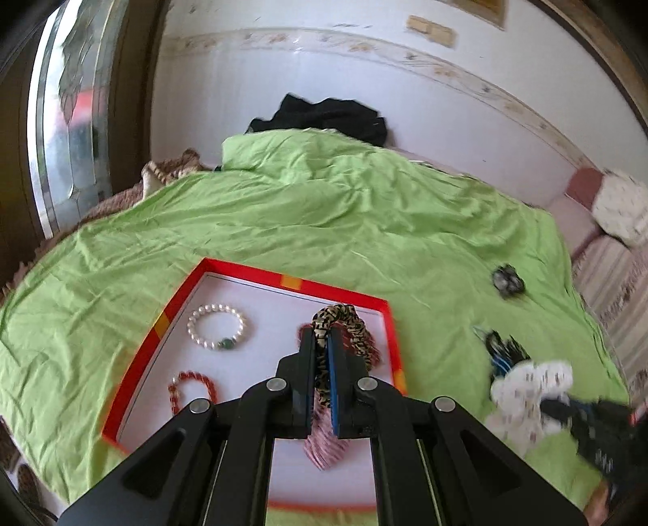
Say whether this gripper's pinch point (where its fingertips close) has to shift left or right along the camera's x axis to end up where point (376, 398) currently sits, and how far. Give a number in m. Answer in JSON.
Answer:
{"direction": "right", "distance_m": 0.017}

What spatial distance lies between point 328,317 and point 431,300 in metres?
0.338

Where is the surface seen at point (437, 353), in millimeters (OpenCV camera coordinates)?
(163, 117, 314)

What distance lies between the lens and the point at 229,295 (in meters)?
0.310

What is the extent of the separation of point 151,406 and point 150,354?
56 mm

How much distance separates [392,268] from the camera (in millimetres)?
456

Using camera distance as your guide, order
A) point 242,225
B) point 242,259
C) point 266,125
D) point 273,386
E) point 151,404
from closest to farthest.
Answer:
point 273,386, point 151,404, point 242,259, point 242,225, point 266,125

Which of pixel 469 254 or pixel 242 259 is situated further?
pixel 469 254

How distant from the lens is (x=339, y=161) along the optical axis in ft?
1.950

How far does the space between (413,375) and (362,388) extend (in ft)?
0.811

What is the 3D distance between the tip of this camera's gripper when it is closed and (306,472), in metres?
0.145

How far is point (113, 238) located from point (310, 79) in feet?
2.584

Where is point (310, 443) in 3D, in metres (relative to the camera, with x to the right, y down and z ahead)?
(-0.009, 0.144, 0.172)

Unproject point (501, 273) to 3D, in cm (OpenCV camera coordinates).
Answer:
(44.6, 0.6, 50.2)

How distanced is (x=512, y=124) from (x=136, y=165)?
153.6 centimetres

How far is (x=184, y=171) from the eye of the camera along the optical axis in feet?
1.849

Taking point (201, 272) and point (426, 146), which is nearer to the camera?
point (201, 272)

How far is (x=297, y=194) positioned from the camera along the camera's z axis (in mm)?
515

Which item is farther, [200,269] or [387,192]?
[387,192]

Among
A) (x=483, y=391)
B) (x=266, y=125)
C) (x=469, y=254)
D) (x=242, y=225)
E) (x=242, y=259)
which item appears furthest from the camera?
(x=266, y=125)

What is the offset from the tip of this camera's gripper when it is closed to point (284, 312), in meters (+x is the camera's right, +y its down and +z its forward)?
(-0.048, 0.018, 0.180)

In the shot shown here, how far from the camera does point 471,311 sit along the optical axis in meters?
0.406

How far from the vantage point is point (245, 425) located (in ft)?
0.187

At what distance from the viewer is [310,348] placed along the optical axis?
10.3 cm

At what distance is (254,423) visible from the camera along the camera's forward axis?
0.058 metres

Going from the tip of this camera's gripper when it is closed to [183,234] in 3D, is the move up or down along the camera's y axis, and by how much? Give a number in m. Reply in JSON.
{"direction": "up", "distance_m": 0.100}

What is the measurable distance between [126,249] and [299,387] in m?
0.398
